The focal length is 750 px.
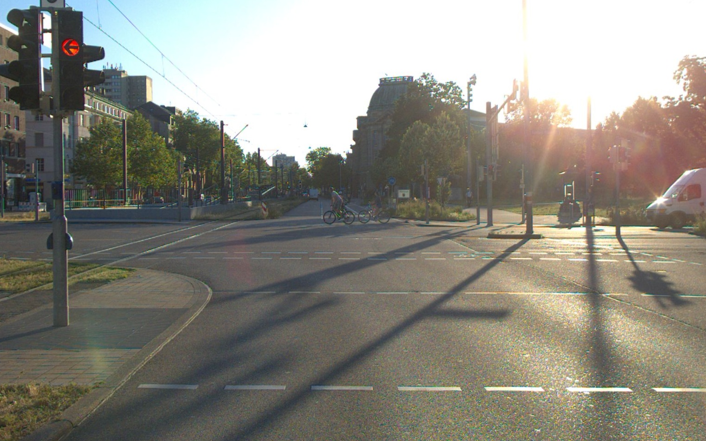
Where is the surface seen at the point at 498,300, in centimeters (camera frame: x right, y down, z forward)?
(216, 113, 1111)

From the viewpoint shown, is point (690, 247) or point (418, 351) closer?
point (418, 351)

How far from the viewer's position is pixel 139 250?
2141 centimetres

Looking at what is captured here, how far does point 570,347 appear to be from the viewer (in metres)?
7.69

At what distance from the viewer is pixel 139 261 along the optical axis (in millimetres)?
17541

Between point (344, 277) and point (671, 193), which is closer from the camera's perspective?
point (344, 277)

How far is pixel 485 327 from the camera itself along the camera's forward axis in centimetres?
881

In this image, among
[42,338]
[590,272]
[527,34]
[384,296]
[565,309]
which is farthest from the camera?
[527,34]

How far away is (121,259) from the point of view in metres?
18.2

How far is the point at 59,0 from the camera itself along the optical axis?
8445 millimetres

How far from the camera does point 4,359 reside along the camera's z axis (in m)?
6.96

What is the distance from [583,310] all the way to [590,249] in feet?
37.0

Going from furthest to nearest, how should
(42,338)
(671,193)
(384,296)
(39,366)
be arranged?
(671,193) → (384,296) → (42,338) → (39,366)

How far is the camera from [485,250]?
813 inches

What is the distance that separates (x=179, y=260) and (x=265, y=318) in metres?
8.69

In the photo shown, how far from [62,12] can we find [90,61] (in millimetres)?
600

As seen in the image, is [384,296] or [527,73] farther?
[527,73]

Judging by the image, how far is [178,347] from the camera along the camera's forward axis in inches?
295

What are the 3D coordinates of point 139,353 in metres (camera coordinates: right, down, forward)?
(-2.05, 1.21, 7.17)

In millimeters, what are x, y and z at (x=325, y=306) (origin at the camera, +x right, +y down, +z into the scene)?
(-383, 1134, 10322)

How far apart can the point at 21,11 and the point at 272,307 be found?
4.73m

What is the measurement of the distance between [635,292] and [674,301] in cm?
106

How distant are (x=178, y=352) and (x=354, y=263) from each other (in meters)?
9.68
